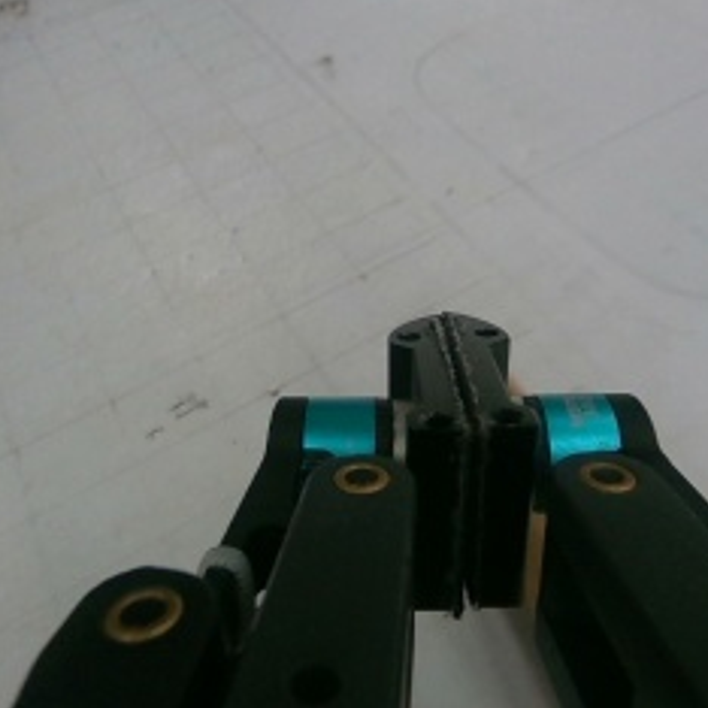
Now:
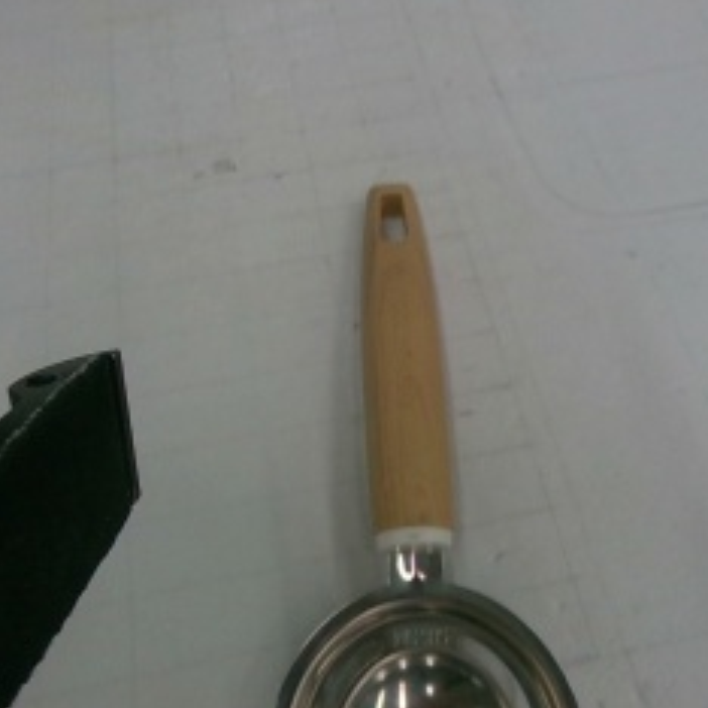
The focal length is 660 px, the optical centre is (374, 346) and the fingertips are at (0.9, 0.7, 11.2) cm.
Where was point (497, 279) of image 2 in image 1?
[671, 438]
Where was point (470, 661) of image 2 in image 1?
out of view
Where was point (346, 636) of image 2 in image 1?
out of view
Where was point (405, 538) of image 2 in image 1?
out of view
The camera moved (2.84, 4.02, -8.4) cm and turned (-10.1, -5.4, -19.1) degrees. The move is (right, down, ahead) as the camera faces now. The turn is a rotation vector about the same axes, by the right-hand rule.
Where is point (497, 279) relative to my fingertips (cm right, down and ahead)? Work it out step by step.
Match in image 1: (671, 438)
Lens distortion: small
Without the rotation = (671, 438) rotated by (10.1, 5.4, 19.1) degrees = (711, 429)
Disparity in x = 711 - 497 = 214 px
Pixels from centre = 711 - 374 = 337 px
Depth = (focal length · move right - pixels from centre · move ahead) / disparity = (660 · 2.84 - 337 · (-8.4)) / 214 = (1874.4 - (-2830.8)) / 214 = 4705.2 / 214 = 22.0 cm
Right of the camera = (x - centre x) · depth / focal length = (497 - 374) · 22.0 / 660 = 4.1 cm
Down from the camera = (y - centre y) · depth / focal length = (279 - 346) · 22.0 / 660 = -2.2 cm
From the fingertips = (right, down, depth) - fingertips = (4.1, -2.2, 22.0) - (0.9, 0.7, 11.2) = (3.2, -2.9, 10.8) cm
Would the fingertips close on that exact spot? no
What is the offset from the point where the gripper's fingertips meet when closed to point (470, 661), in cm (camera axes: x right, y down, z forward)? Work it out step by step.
Match in image 1: out of view, so can't triangulate
Estimated depth ≈ 16.2 cm
Right of the camera = (x - centre x) · depth / focal length = (470 - 374) · 16.2 / 660 = 2.4 cm
Down from the camera = (y - centre y) · depth / focal length = (661 - 346) · 16.2 / 660 = 7.7 cm
From the fingertips = (right, down, depth) - fingertips = (2.4, 7.7, 16.2) - (0.9, 0.7, 11.2) = (1.5, 7.0, 5.0) cm
Would the fingertips close on that exact spot? no
